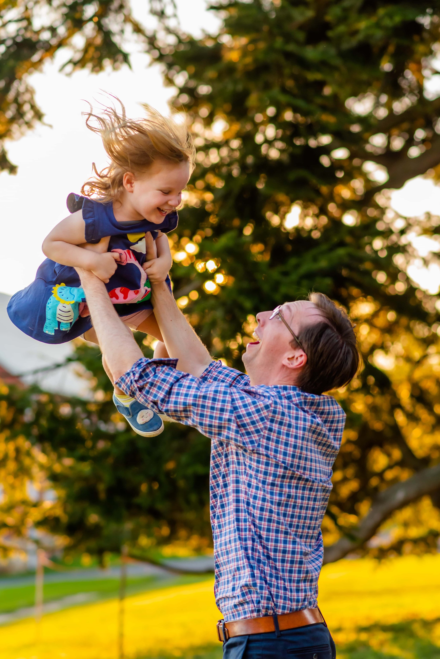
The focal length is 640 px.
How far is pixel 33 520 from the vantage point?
28.3 ft

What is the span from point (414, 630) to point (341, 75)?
881 cm

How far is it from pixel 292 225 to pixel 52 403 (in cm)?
321

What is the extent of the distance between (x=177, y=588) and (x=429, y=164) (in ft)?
68.9

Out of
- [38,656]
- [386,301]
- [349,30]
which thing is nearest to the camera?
[349,30]

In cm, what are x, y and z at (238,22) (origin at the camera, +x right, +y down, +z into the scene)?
(17, -276, 579)

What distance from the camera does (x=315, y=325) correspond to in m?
2.19

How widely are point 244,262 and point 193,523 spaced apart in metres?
3.70

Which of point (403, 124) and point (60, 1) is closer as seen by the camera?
point (60, 1)

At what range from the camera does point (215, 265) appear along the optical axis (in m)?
5.58

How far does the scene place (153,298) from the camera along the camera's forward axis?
7.52 feet

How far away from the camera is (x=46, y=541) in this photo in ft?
47.4

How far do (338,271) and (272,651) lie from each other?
472 centimetres

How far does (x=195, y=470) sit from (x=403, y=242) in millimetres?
3771

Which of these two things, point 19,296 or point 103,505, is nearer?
point 19,296

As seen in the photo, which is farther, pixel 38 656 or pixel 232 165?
pixel 38 656

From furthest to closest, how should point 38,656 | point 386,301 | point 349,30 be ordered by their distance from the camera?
point 38,656, point 386,301, point 349,30

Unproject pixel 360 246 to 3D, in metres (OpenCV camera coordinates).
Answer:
(1.41, -0.84, 6.47)

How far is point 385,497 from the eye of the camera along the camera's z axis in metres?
8.12

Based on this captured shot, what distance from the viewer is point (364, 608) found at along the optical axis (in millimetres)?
14438

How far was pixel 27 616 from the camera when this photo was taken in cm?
1997

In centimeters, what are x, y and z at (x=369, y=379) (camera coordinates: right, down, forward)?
(152, 51, 652)

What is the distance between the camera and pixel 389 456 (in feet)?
30.3
